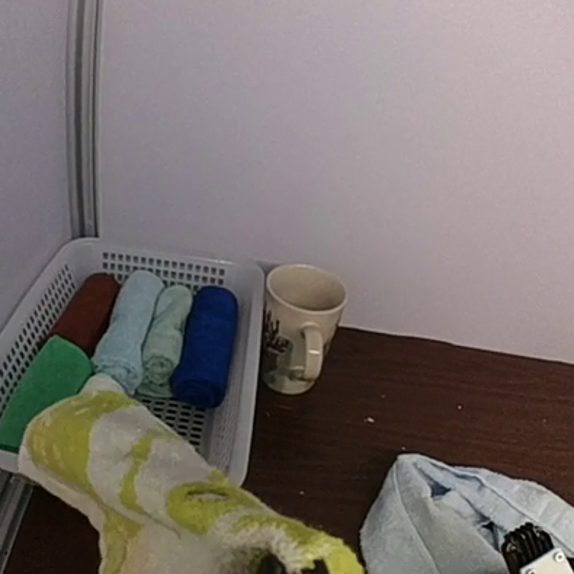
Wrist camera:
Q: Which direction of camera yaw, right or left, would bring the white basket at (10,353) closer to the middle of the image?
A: left
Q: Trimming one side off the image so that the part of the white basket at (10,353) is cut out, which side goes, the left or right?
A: left
